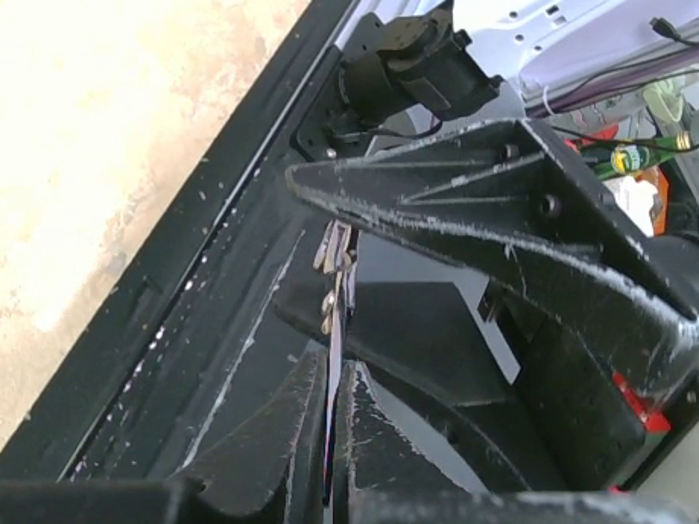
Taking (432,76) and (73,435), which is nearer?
(73,435)

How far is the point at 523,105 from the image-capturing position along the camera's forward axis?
2.651 feet

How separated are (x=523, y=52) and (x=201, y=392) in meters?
0.34

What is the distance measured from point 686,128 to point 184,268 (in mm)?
731

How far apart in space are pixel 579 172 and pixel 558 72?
2.249 ft

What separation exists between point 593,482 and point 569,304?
0.199 ft

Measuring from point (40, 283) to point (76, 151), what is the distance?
8.9 centimetres

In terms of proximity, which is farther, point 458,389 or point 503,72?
point 503,72

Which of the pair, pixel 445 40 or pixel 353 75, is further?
pixel 353 75

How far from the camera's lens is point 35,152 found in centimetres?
36.8

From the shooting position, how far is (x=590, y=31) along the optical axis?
716 mm

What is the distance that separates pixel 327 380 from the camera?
5.03 inches

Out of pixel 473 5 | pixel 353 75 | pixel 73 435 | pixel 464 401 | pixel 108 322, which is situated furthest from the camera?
pixel 353 75

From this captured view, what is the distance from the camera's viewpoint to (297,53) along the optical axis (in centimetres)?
54.0

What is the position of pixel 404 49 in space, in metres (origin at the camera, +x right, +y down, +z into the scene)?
(0.045, -0.172, 0.478)

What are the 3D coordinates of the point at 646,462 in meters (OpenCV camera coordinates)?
(0.084, 0.056, 0.163)

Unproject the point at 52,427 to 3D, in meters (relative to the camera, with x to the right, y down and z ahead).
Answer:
(-0.174, 0.097, 0.349)

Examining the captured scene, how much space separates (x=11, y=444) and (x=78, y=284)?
9.8cm

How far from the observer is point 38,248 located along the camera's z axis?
360 millimetres

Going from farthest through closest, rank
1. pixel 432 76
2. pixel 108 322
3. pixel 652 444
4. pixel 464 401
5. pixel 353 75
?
pixel 353 75
pixel 432 76
pixel 108 322
pixel 464 401
pixel 652 444

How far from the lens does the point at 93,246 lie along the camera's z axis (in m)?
0.38

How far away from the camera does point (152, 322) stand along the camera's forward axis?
0.40 m

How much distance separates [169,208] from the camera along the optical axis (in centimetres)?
42.6
